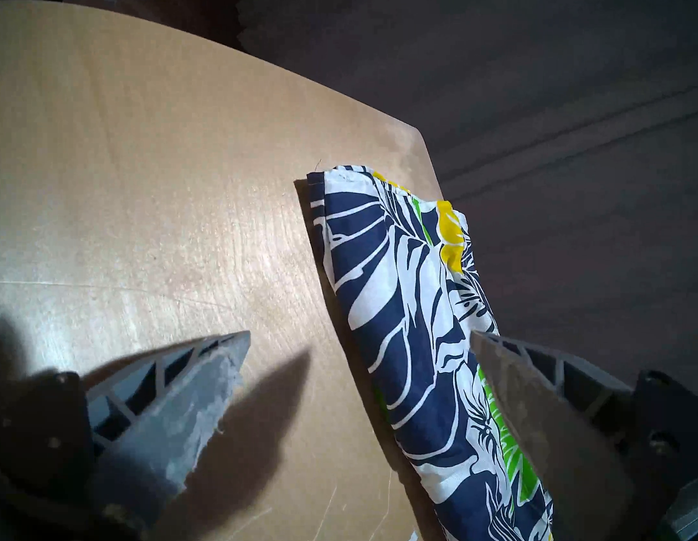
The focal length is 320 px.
(1) I want the depth gap: how far behind the spot at pixel 169,86 is the spot at pixel 245,5?
[1] 106.1 centimeters
[2] 190.9 centimeters
Solution: [1]
(2) Tell me the distance between the camera and the spot at pixel 592,181.
[1] 75.9 centimeters
[2] 141.7 centimeters
[3] 21.8 centimeters
[4] 40.6 centimeters
Solution: [1]
(3) What depth does the camera see the spot at pixel 501,502 at?
[1] 23.5 centimeters
[2] 12.1 centimeters
Solution: [1]
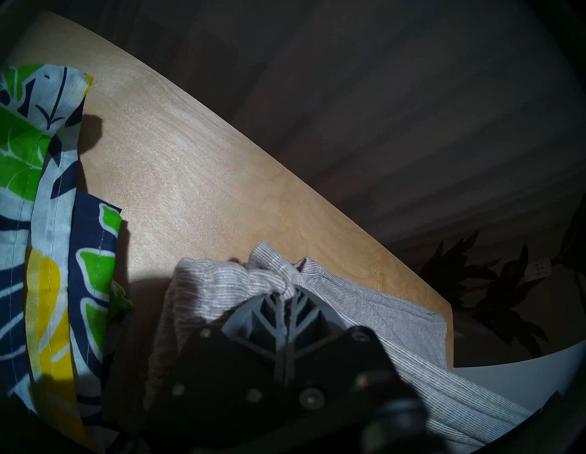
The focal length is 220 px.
(4) I want the depth gap: how far behind the spot at pixel 104,188 is the spot at pixel 386,159?
[1] 65.1 centimeters
[2] 25.3 centimeters
[3] 40.6 centimeters
Solution: [1]
(5) Tell me the distance between the camera and the spot at pixel 407,165.
[1] 158.3 centimeters
[2] 78.7 centimeters
Solution: [2]
(6) What depth does the camera see the spot at pixel 386,143 at?
[1] 74.2 centimeters
[2] 283.6 centimeters
[3] 145.0 centimeters
[4] 554.4 centimeters
Solution: [1]
